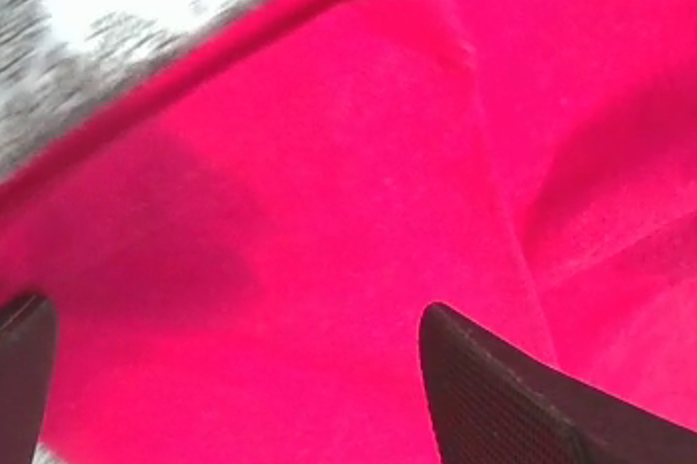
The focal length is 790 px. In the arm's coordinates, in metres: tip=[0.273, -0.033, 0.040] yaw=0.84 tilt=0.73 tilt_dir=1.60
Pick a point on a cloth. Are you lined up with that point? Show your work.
Cloth: at (575, 109)
Where the gripper would land if it went straight down: (177, 278)
Gap right in the image: about 0.114 m
Gap up in the image: about 0.023 m
Image right, in the arm's axes = (cos(yaw), sin(yaw)) = (cos(0.84), sin(0.84)) = (0.667, 0.745)
Image up, in the arm's axes = (-sin(yaw), cos(yaw)) = (-0.745, 0.667)
Move = gap right * image right + gap up * image up = 0.114 * (0.667, 0.745) + 0.023 * (-0.745, 0.667) = (0.059, 0.100) m
New position = tip + move = (0.273, -0.033) + (0.059, 0.100) = (0.332, 0.067) m
Distance to move = sqrt(0.059^2 + 0.100^2) = 0.116 m
Lined up (within 0.02 m)? 0.116 >= 0.02, so no
